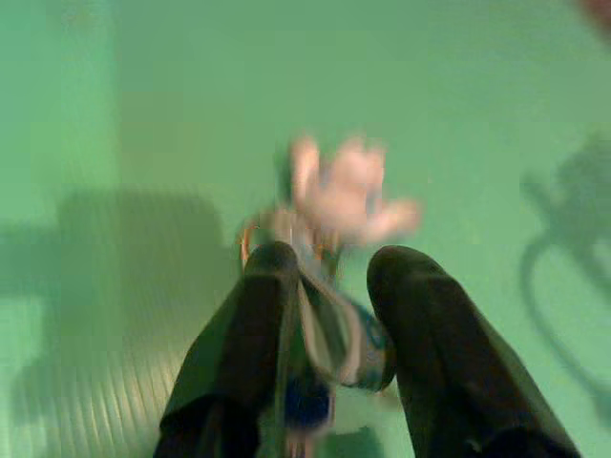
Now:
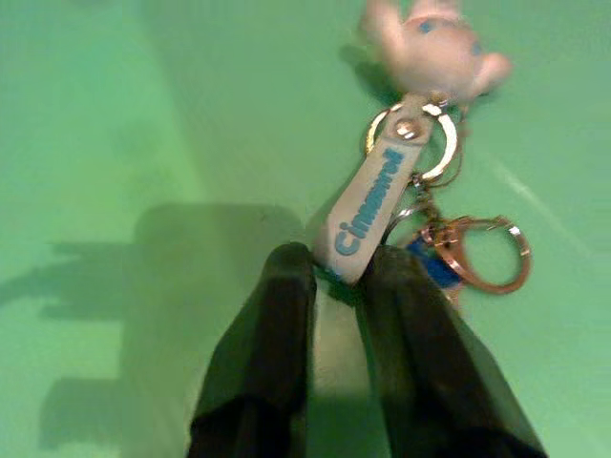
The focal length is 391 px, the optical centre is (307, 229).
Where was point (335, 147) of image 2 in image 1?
hidden
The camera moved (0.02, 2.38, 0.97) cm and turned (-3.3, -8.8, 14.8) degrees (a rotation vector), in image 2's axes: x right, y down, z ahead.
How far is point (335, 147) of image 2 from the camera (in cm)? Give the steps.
Same point in image 1: hidden, so can't triangulate
Estimated depth ≈ 11.9 cm
